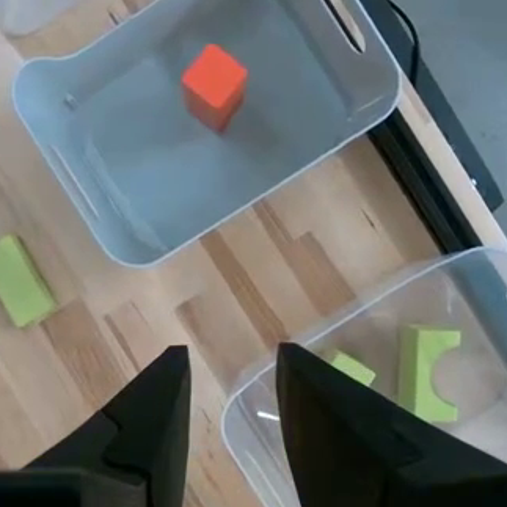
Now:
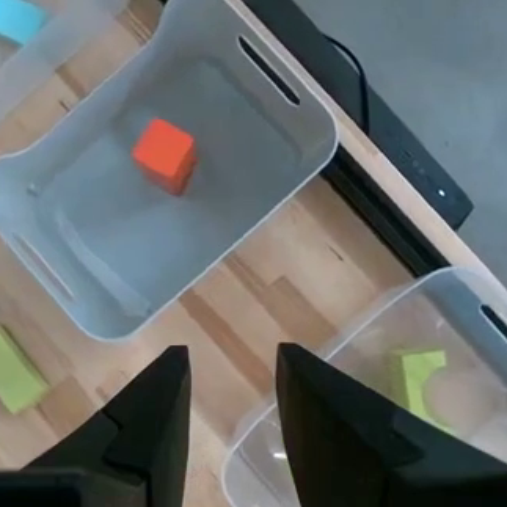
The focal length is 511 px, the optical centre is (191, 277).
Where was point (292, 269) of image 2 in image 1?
[321, 227]
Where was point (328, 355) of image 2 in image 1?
[342, 319]
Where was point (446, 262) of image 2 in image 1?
[479, 242]
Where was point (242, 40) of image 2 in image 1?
out of view
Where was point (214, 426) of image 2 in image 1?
[215, 370]
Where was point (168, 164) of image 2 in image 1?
[217, 94]
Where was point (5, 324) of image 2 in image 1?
[21, 236]
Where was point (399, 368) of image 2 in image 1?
[413, 341]
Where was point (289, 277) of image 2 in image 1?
[316, 234]
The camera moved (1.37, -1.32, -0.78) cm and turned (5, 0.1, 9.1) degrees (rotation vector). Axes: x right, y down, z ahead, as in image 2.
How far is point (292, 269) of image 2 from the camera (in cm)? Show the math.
Match in image 1: (321, 227)
Lens distortion: small
Without the rotation = (321, 227) rotated by (-5, -0.1, -9.1) degrees = (313, 252)
Parallax in x = 313 - 292 = 21 px
Pixels from centre = 313 - 191 = 122 px
Depth = (focal length * move right - pixels from centre * move ahead) / parallax = (511 * 1.37 - 122 * (-0.78)) / 21 = (700.07 - (-95.16)) / 21 = 795.23 / 21 = 37.9 cm
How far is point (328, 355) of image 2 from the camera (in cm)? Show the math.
Match in image 1: (342, 319)
Lens distortion: small
Without the rotation = (342, 319) rotated by (-5, -0.1, -9.1) degrees = (351, 339)
Parallax in x = 351 - 328 = 23 px
Pixels from centre = 351 - 191 = 160 px
Depth = (focal length * move right - pixels from centre * move ahead) / parallax = (511 * 1.37 - 160 * (-0.78)) / 23 = (700.07 - (-124.8)) / 23 = 824.87 / 23 = 35.9 cm
